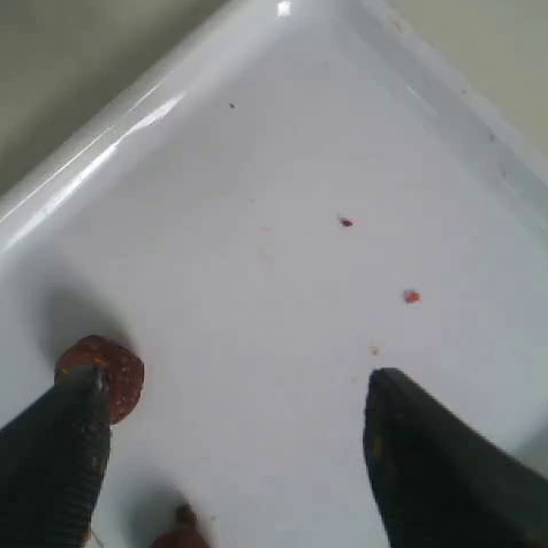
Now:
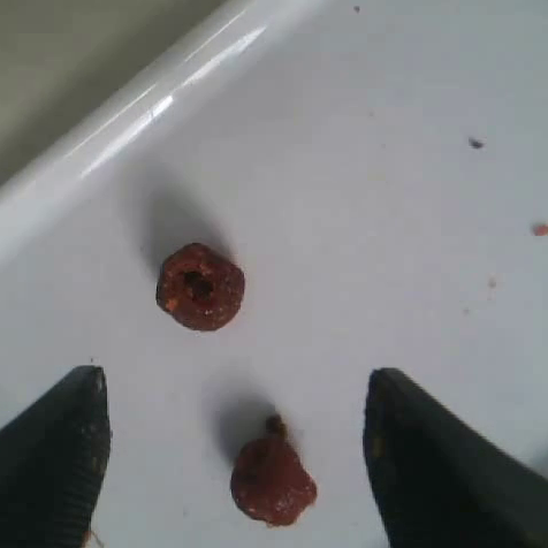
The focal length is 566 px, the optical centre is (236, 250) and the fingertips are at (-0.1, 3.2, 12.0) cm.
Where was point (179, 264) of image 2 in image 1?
[75, 356]
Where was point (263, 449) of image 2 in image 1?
[172, 542]
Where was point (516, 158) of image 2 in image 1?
[380, 232]
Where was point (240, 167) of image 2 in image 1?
[135, 257]
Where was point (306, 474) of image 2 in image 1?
out of view
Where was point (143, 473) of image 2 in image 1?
out of view
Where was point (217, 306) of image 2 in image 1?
[115, 399]
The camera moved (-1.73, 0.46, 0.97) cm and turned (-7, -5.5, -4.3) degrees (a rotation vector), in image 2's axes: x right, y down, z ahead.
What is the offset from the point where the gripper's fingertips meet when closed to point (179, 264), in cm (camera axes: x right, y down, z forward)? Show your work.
Match in image 1: (75, 356)
Lens distortion: small
Without the rotation = (75, 356) rotated by (7, 5.5, 4.3) degrees = (130, 274)
Shift in x = 130 − 179 = -49 px
Pixels from centre = 130 − 236 = -106 px
Depth = (focal length × move right − pixels from centre × move ahead) ÷ shift = (566 × (-1.73) − (-106) × 0.97) ÷ (-49) = (-979.18 − (-102.82)) ÷ (-49) = -876.36 ÷ (-49) = 17.9 cm
Right of the camera = (x − centre x) × depth ÷ focal length = (179 − 236) × 17.9 ÷ 566 = -1.8 cm
Down from the camera = (y − centre y) × depth ÷ focal length = (264 − 250) × 17.9 ÷ 566 = 0.4 cm
Offset = (right, down, depth) − fingertips = (-1.8, 0.4, 17.9) − (-0.1, 3.2, 12.0) = (-1.7, -2.8, 5.9) cm
Would the fingertips close on that exact spot? no
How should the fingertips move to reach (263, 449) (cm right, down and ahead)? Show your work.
Match in image 1: (172, 542)
Lens distortion: small
Without the rotation = (172, 542) rotated by (7, 5.5, 4.3) degrees = (211, 454)
Shift in x = 211 − 263 = -52 px
Pixels from centre = 211 − 236 = -25 px
Depth = (focal length × move right − pixels from centre × move ahead) ÷ shift = (566 × (-1.73) − (-25) × 0.97) ÷ (-52) = (-979.18 − (-24.25)) ÷ (-52) = -954.93 ÷ (-52) = 18.4 cm
Right of the camera = (x − centre x) × depth ÷ focal length = (263 − 236) × 18.4 ÷ 566 = 0.9 cm
Down from the camera = (y − centre y) × depth ÷ focal length = (449 − 250) × 18.4 ÷ 566 = 6.5 cm
Offset = (right, down, depth) − fingertips = (0.9, 6.5, 18.4) − (-0.1, 3.2, 12.0) = (1.0, 3.3, 6.4) cm
Would the fingertips close on that exact spot? no
